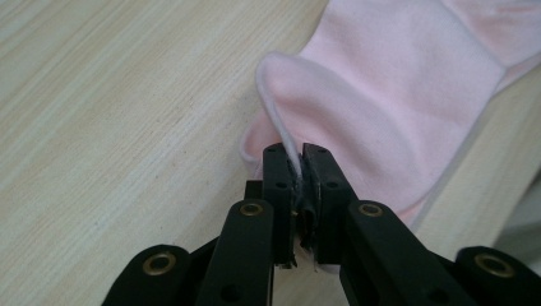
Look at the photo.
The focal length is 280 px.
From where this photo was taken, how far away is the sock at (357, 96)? 12.3 cm
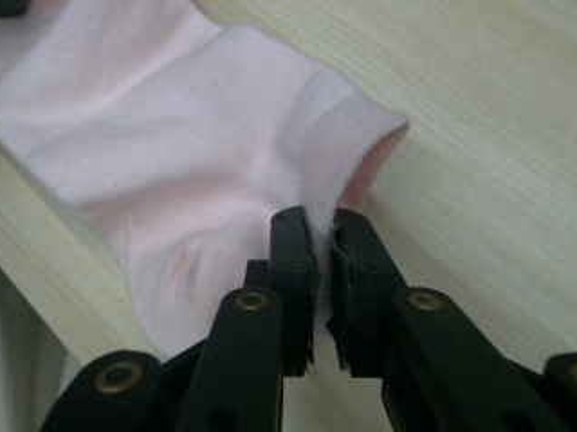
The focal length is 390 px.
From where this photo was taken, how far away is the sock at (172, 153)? 12.5 cm
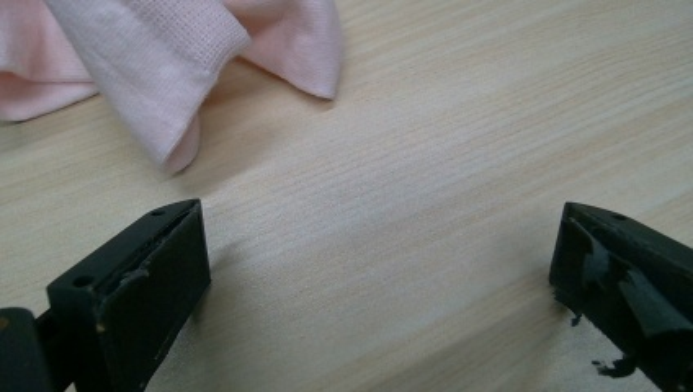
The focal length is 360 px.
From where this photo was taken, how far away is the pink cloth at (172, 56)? 9.0 cm
